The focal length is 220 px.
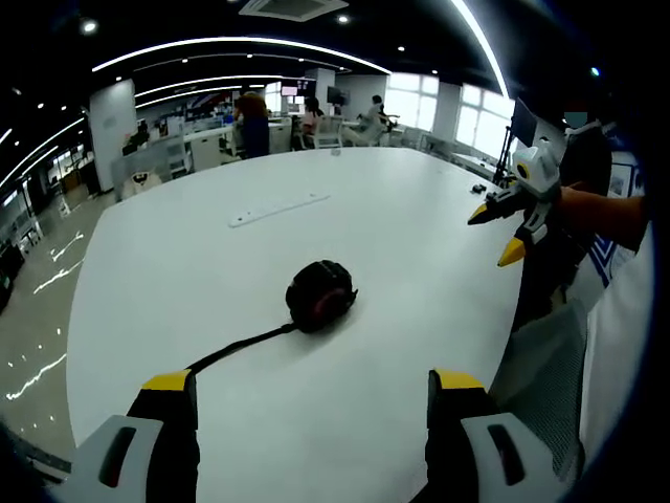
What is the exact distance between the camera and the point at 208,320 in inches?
11.42

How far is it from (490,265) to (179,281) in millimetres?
684

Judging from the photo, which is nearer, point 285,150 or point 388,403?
point 388,403

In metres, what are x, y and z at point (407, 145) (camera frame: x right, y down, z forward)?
(2.232, -3.168, 4.875)

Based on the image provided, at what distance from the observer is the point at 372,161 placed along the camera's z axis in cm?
107.3

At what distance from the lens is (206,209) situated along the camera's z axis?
1.806ft

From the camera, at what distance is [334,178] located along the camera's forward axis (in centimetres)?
78.1

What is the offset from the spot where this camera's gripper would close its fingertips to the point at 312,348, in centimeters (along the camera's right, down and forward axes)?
(-1.6, 4.7, 15.8)

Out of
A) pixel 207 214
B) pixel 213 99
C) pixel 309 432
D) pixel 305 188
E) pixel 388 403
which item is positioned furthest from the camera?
pixel 213 99

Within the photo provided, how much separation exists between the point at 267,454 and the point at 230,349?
0.465 ft

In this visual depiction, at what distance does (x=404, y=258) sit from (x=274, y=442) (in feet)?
1.276

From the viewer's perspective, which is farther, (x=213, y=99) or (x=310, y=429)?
(x=213, y=99)

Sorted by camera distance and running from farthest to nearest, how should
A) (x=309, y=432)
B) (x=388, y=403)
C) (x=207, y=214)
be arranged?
(x=207, y=214) > (x=388, y=403) > (x=309, y=432)

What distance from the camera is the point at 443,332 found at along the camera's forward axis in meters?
0.294

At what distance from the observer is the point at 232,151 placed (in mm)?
2913

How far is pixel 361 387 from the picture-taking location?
0.234 metres

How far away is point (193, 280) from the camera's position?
0.347 m

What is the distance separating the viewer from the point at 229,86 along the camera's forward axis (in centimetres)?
413.5

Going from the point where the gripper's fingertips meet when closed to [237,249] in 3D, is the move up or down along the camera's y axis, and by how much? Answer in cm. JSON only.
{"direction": "up", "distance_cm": 9.1}

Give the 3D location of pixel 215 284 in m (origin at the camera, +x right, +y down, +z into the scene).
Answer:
(-0.181, 0.031, 0.344)

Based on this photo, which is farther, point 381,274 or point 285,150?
point 285,150

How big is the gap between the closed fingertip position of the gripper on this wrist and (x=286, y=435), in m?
0.147

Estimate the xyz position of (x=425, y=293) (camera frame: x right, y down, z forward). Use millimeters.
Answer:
(180, 48, 356)

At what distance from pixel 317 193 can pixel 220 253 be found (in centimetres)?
36.7

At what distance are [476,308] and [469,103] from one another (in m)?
5.855

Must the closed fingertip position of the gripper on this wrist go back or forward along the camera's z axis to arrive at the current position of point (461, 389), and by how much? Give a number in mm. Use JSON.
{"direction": "back", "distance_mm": 43}

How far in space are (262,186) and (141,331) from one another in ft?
1.888
